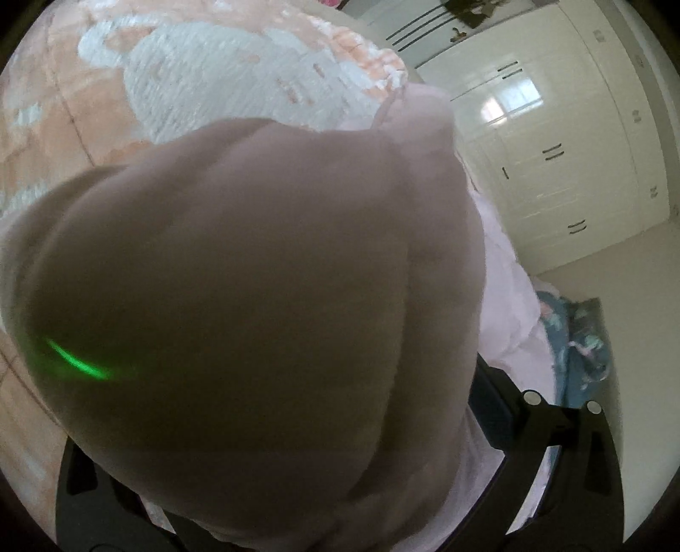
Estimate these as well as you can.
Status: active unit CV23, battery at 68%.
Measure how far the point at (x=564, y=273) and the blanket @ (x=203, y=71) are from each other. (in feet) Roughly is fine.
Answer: 10 ft
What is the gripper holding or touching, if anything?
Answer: A pale pinkish-grey piece of fabric
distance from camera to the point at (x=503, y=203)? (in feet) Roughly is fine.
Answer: 7 ft
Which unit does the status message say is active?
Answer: The active unit is CV23.
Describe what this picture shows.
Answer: A wide-angle view shows a large bunch of pale pinkish fabric close to the camera between black gripper fingers, with patterned bedding and white cabinets behind it.
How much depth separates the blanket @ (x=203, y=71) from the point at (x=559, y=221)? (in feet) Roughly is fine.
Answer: 6 ft
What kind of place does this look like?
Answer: It looks like a bedroom, with soft bedding and glossy white cabinets.
